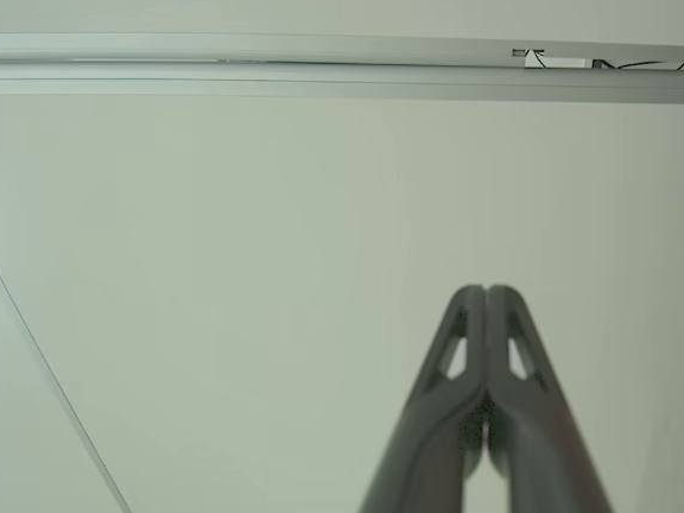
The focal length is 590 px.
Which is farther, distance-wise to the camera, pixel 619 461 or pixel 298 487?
pixel 298 487

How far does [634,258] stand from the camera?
0.722 meters

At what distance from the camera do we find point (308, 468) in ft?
3.725

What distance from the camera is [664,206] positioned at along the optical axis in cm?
67.0

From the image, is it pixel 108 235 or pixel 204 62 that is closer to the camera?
pixel 204 62

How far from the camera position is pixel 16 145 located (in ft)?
2.798

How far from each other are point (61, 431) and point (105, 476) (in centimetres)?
13.8

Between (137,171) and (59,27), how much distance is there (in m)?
0.179

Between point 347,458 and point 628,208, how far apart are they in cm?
69.4

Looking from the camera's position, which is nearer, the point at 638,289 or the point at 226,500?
the point at 638,289

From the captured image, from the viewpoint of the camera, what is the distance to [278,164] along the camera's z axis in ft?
2.540

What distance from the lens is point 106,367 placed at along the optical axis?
42.44 inches

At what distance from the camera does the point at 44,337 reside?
1066mm

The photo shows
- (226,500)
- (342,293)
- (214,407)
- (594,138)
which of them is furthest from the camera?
(226,500)

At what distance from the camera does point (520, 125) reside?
0.661 metres

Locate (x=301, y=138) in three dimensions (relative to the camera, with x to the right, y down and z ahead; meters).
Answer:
(-0.046, -0.144, 0.746)

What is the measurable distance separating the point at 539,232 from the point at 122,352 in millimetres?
698

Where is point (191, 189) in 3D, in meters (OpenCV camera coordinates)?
(-0.187, -0.087, 0.829)

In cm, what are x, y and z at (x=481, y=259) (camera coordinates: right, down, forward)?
(18.8, 0.3, 77.9)

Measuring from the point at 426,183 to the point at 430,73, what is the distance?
138 millimetres

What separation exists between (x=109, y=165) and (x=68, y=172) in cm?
6.2

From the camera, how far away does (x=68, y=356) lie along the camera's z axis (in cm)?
108.3

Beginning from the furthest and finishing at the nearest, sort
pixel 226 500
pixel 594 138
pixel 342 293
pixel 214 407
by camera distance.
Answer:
pixel 226 500 > pixel 214 407 > pixel 342 293 > pixel 594 138
